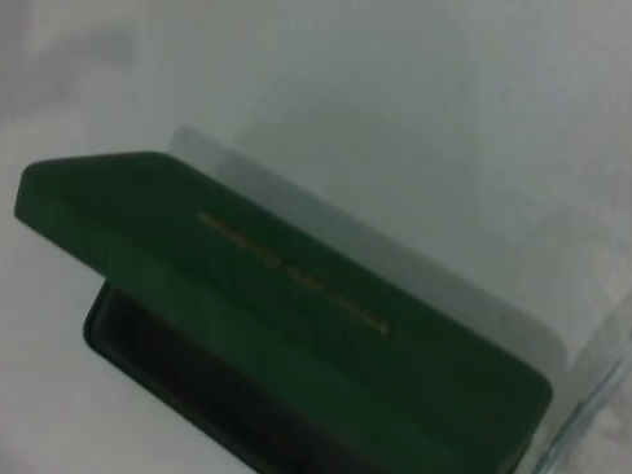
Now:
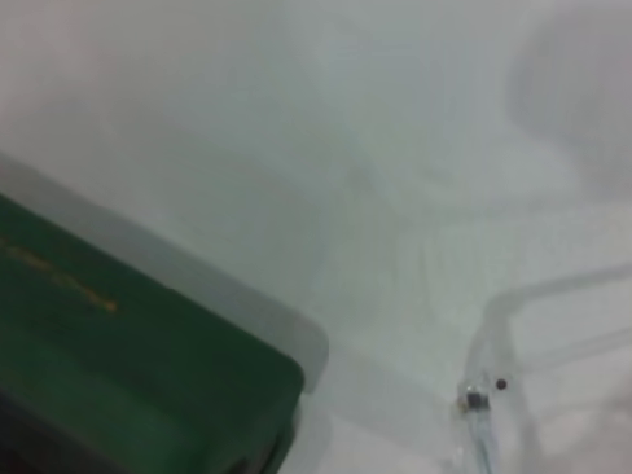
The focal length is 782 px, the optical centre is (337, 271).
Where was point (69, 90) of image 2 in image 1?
[308, 100]
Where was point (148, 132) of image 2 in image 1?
[382, 141]
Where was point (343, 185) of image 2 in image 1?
[576, 192]
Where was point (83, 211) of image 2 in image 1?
[323, 215]
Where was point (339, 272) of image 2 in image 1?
[571, 277]
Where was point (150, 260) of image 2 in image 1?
[386, 261]
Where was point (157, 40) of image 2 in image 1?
[390, 51]
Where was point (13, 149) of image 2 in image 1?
[259, 157]
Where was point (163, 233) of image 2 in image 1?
[398, 236]
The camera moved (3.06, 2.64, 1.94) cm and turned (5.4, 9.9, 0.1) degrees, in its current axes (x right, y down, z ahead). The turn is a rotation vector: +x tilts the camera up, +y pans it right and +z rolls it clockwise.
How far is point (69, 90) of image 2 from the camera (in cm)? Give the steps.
Match in image 1: (308, 100)
Lens distortion: small
Without the rotation = (308, 100) rotated by (-5.4, -9.9, -0.1) degrees = (172, 173)
Parallax in x = 172 - 69 = 103 px
Pixels from centre = 172 - 337 = -165 px
Depth = (focal length · move right - pixels from centre · move ahead) / parallax = (782 · 3.06 - (-165) · 1.94) / 103 = (2392.92 - (-320.1)) / 103 = 2713.02 / 103 = 26.3 cm
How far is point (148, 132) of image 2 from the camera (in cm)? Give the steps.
Match in image 1: (382, 141)
Lens distortion: small
Without the rotation = (382, 141) rotated by (-5.4, -9.9, -0.1) degrees = (246, 216)
Parallax in x = 246 - 148 = 98 px
Pixels from centre = 246 - 337 = -91 px
Depth = (focal length · move right - pixels from centre · move ahead) / parallax = (782 · 3.06 - (-91) · 1.94) / 98 = (2392.92 - (-176.54)) / 98 = 2569.46 / 98 = 26.2 cm
